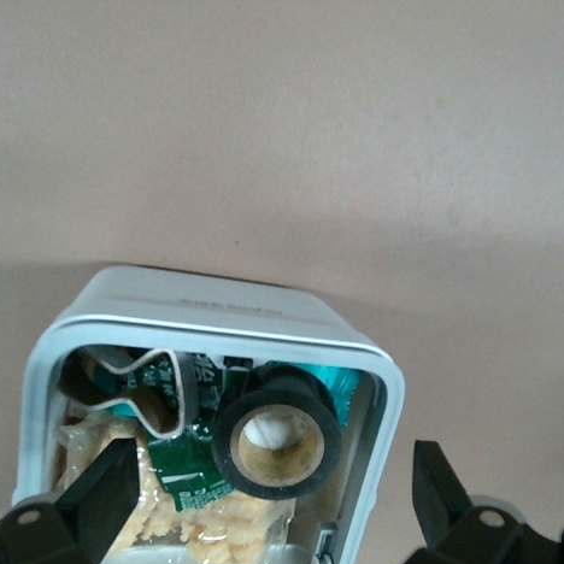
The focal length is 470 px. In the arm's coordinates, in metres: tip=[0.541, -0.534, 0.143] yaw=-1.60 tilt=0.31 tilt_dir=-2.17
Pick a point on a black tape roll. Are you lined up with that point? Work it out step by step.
Black tape roll: at (281, 397)
Spot straight below the gripper: (260, 425)
Offset right in the image ≈ 0.008 m
Offset up in the image ≈ 0.017 m
Image right, in the arm's axes = (cos(yaw), sin(yaw)) = (cos(-1.60), sin(-1.60)) = (-0.029, -1.000)
Image up, in the arm's axes = (-sin(yaw), cos(yaw)) = (1.000, -0.029)
Move = offset right · image right + offset up · image up = 0.008 · (-0.029, -1.000) + 0.017 · (1.000, -0.029) = (0.017, -0.008) m
Goal = tip + move = (0.541, -0.534) + (0.017, -0.008) = (0.558, -0.542) m
Length of the move = √(0.017² + (-0.008)²) = 0.019 m
Lined up (within 0.02 m)? 0.019 < 0.02, so yes
